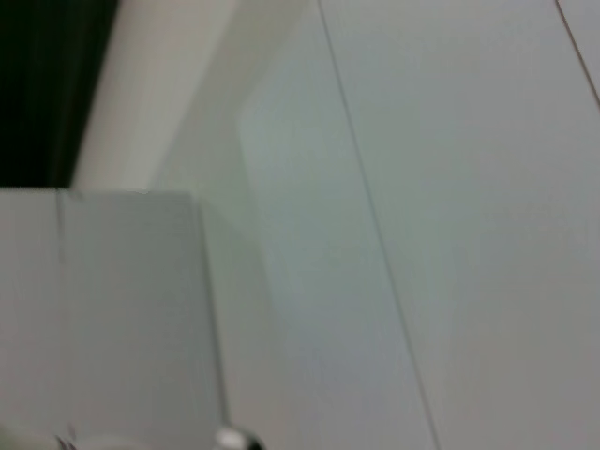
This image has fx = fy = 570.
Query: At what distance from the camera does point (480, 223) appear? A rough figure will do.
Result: approx. 66 centimeters
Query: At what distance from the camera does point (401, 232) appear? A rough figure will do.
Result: approx. 78 centimeters
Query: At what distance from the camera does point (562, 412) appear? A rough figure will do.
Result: approx. 59 centimeters
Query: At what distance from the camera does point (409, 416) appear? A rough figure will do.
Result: approx. 78 centimeters
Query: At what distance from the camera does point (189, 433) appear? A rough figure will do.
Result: approx. 137 centimeters
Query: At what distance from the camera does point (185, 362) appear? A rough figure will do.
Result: approx. 142 centimeters
